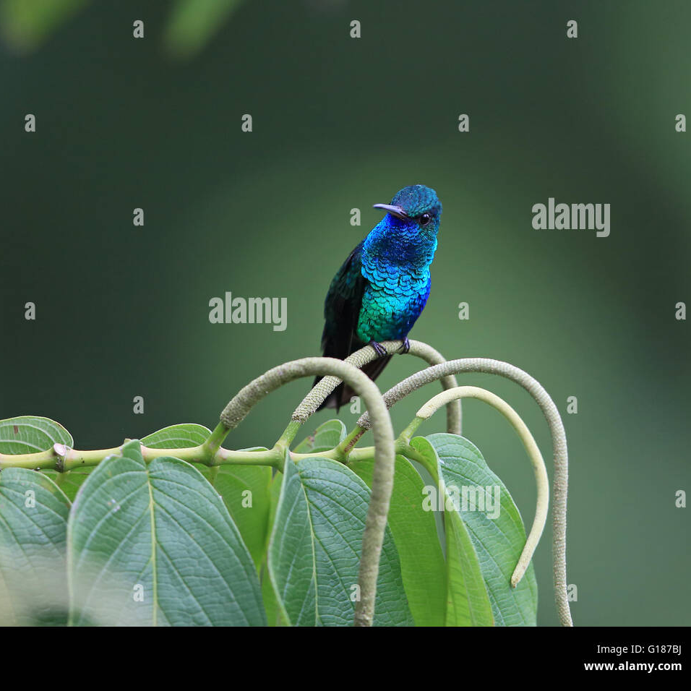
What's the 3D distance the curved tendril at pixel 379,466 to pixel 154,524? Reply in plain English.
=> Taking depth into account, the curved tendril at pixel 379,466 and pixel 154,524 are 0.076 m apart.
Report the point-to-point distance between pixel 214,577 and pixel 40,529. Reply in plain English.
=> Pixel 214,577 and pixel 40,529 sit about 0.057 m from each other.
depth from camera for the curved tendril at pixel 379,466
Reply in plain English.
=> From the lens, the curved tendril at pixel 379,466 is about 0.375 m away.
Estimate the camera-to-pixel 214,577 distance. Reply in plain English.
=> Pixel 214,577 is at a depth of 0.395 m.
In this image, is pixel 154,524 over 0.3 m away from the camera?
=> Yes.
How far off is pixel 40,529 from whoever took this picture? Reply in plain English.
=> Pixel 40,529 has a depth from the camera of 0.394 m.
